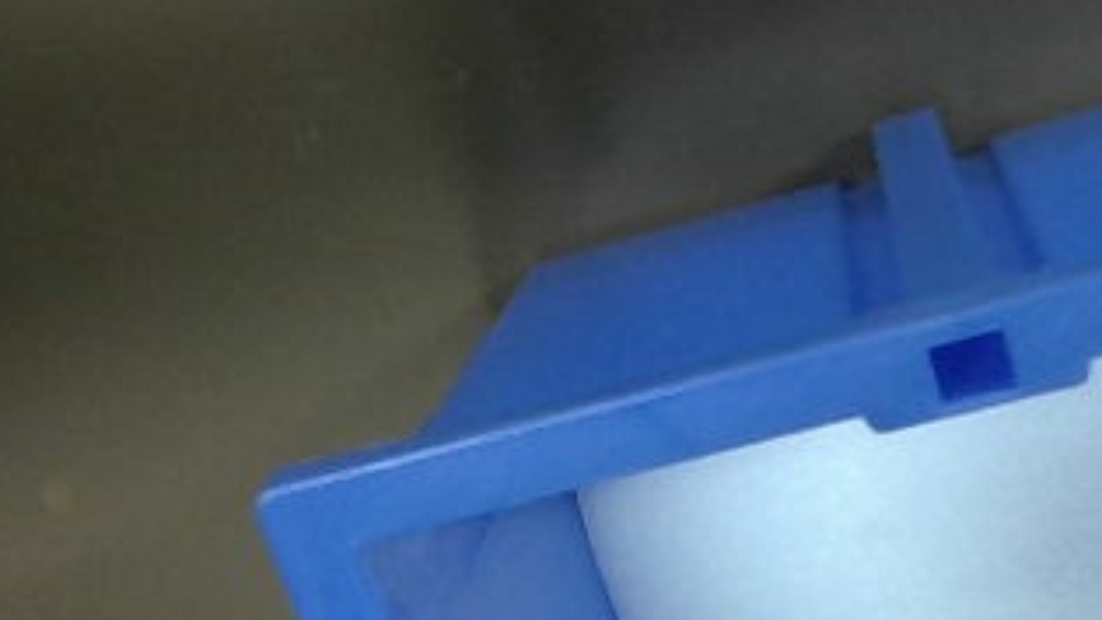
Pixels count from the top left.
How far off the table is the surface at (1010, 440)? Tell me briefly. The surface at (1010, 440) is 0.7 in above the table.
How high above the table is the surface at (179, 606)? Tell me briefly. The surface at (179, 606) is 0.0 in above the table.
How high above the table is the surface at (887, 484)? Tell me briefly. Relative to the table, the height of the surface at (887, 484) is 0.7 in.
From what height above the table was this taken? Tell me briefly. The camera is 13.4 in above the table.
